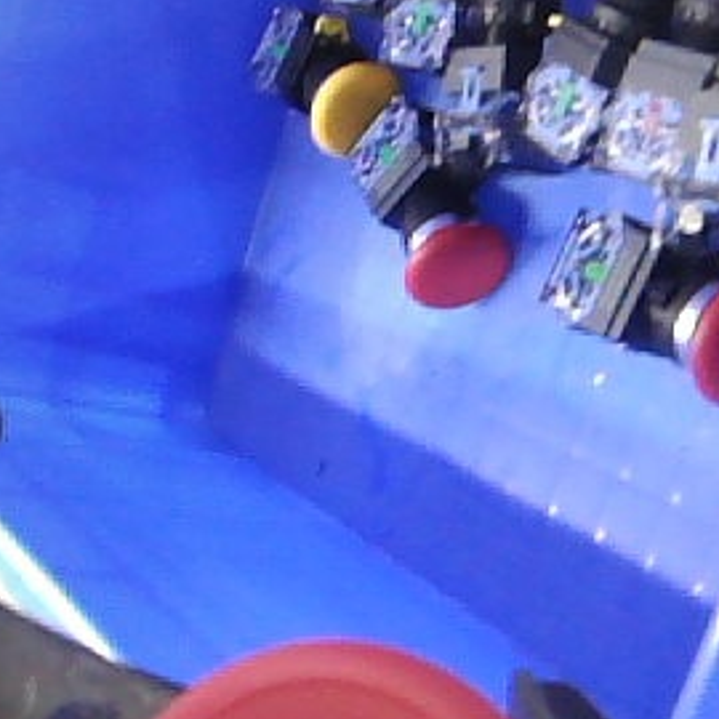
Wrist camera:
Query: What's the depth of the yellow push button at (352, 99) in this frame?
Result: About 503 millimeters
